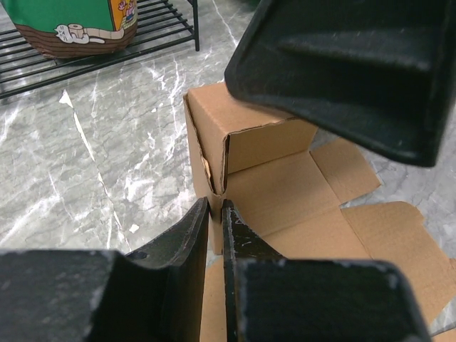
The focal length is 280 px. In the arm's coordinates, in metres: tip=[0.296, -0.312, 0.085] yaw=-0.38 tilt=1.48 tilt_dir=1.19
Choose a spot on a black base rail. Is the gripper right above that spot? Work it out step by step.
Black base rail: pixel (26, 71)
Spot straight below the gripper: (215, 205)
Error right in the image ≈ -0.205 m
Error up in the image ≈ 0.180 m
Image right, in the arm's axes = (cos(yaw), sin(yaw)) = (cos(-0.38), sin(-0.38)) = (0.929, -0.371)
Image up, in the arm's axes = (-sin(yaw), cos(yaw)) = (0.371, 0.929)
Move = error right · image right + error up · image up = -0.205 · (0.929, -0.371) + 0.180 · (0.371, 0.929) = (-0.124, 0.243) m
New position = tip + move = (0.296, -0.312) + (-0.124, 0.243) = (0.172, -0.069) m
Distance to move = √((-0.124)² + 0.243²) = 0.273 m
Lined up (within 0.02 m)? 0.273 ≥ 0.02, so no
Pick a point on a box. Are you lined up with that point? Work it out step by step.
Box: pixel (252, 159)
Spot straight below the gripper: (215, 205)
Error right in the image ≈ 0.030 m
Error up in the image ≈ 0.071 m
Image right, in the arm's axes = (cos(yaw), sin(yaw)) = (cos(-0.38), sin(-0.38)) = (0.929, -0.371)
Image up, in the arm's axes = (-sin(yaw), cos(yaw)) = (0.371, 0.929)
Move = error right · image right + error up · image up = 0.030 · (0.929, -0.371) + 0.071 · (0.371, 0.929) = (0.054, 0.055) m
New position = tip + move = (0.296, -0.312) + (0.054, 0.055) = (0.350, -0.257) m
Distance to move = √(0.054² + 0.055²) = 0.077 m
Lined up (within 0.02 m)? 0.077 ≥ 0.02, so no
